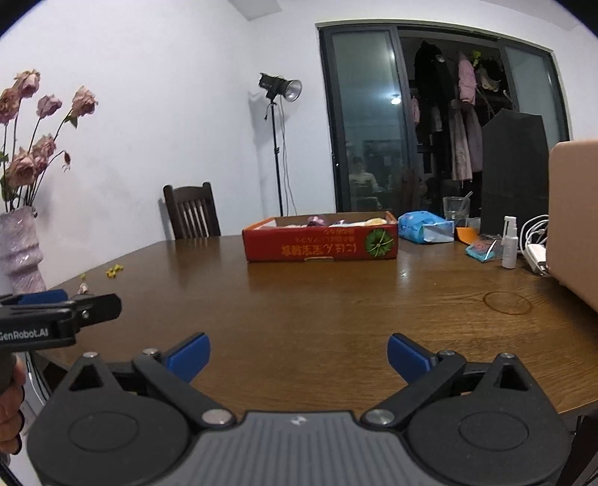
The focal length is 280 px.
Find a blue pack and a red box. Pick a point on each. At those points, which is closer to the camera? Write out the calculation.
Blue pack: at (422, 225), depth ≈ 62.8 cm
Red box: at (320, 242), depth ≈ 55.8 cm
Comparison: 55.8 < 62.8
Closer: red box
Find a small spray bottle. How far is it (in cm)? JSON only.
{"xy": [509, 242], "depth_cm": 40.5}
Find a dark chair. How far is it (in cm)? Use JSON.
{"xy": [193, 211], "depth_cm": 127.0}
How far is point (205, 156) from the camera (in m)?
1.418
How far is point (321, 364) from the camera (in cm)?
24.6
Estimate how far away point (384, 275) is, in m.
0.454
